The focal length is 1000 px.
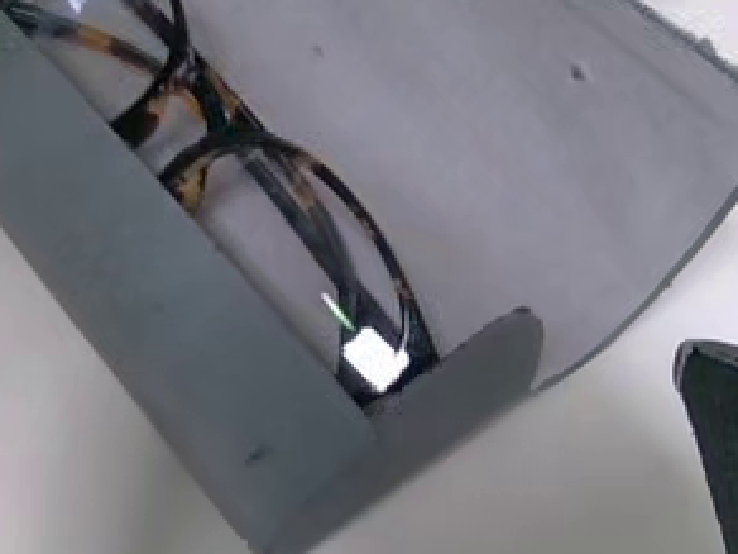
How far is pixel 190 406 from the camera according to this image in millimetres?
148

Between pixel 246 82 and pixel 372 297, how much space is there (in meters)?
0.062

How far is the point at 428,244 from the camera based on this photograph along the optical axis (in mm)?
195

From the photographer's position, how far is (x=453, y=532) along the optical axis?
15.8 cm

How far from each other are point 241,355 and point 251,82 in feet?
0.296

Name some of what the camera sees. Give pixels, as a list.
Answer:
- glasses [213,145]

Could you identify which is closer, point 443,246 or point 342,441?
point 342,441

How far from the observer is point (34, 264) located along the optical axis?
169mm

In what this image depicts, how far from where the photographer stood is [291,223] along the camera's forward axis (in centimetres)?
19.4

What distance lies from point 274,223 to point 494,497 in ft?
0.221

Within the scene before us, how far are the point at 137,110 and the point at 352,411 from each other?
0.096 metres

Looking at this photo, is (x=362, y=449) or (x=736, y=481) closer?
(x=736, y=481)

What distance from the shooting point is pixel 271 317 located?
0.144 metres

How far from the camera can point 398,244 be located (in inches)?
7.65

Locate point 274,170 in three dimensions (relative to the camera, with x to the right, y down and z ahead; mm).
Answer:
(-19, -21, 202)

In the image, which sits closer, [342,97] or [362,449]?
[362,449]

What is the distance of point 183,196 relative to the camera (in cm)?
19.5

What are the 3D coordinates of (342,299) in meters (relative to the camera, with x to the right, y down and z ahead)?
(-0.005, 0.004, 0.185)
